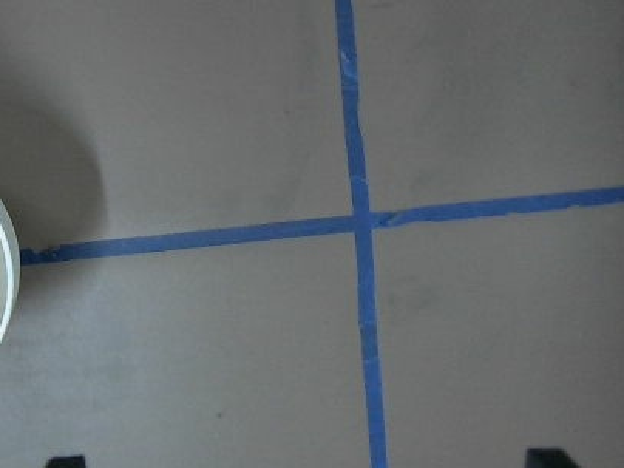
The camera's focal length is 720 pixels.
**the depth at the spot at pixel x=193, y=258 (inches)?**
16 inches

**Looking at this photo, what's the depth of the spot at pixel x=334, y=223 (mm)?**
413 millimeters

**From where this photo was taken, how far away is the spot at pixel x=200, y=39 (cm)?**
39 centimeters

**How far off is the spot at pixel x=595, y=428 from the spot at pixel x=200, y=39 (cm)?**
33 centimeters

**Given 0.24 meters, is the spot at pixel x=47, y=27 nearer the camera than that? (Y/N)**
N

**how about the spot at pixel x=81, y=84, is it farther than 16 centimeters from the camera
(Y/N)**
Y

